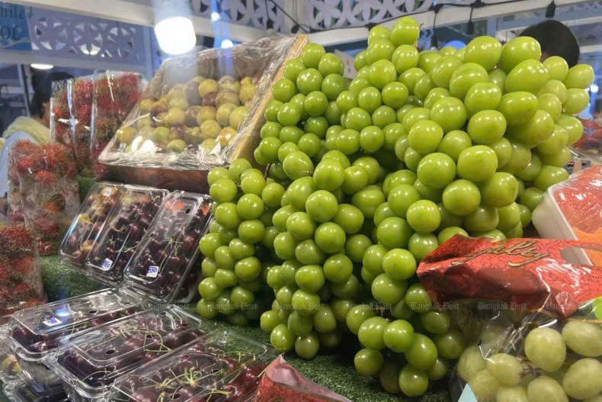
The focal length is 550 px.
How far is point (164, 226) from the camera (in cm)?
66.6
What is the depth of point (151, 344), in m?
0.525
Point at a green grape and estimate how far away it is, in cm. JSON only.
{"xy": [533, 130], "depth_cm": 41.6}
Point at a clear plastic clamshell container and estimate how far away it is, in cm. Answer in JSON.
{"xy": [60, 324], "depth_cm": 58.0}
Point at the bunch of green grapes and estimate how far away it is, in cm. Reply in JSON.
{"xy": [236, 244], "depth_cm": 52.2}
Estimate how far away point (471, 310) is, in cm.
40.8
